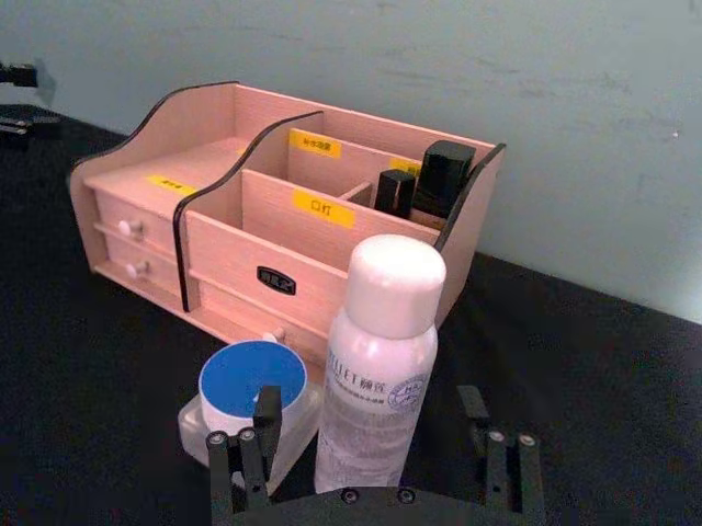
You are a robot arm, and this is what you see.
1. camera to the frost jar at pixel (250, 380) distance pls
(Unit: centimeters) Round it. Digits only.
22
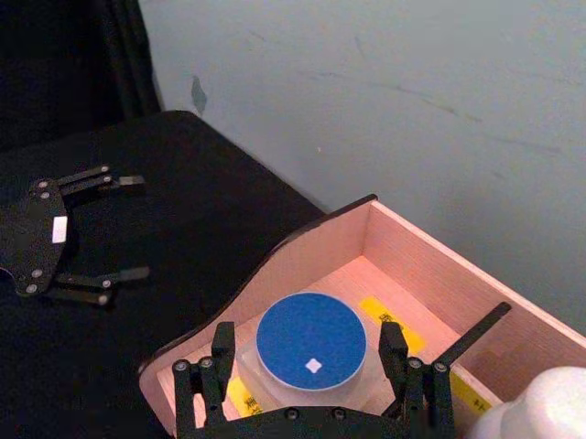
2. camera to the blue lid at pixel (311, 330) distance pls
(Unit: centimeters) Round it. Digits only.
17
